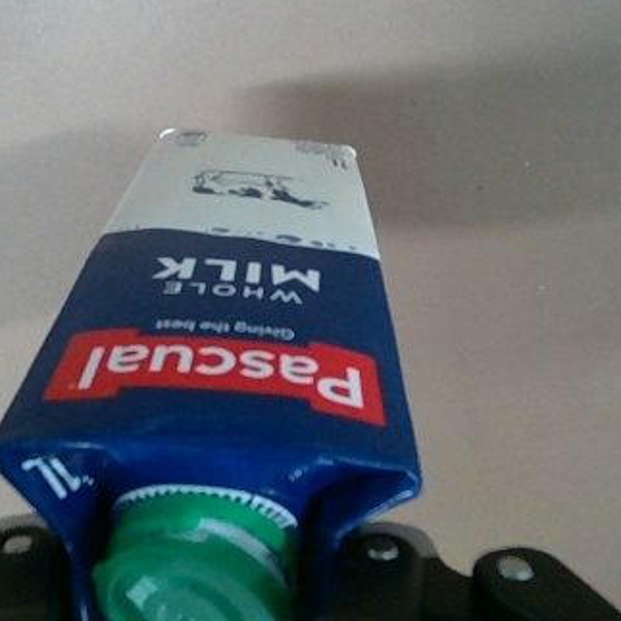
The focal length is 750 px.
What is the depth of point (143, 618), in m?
0.11
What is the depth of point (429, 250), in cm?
40.1
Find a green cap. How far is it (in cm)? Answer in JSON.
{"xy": [193, 591], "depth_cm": 10.7}
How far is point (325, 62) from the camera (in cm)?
36.6
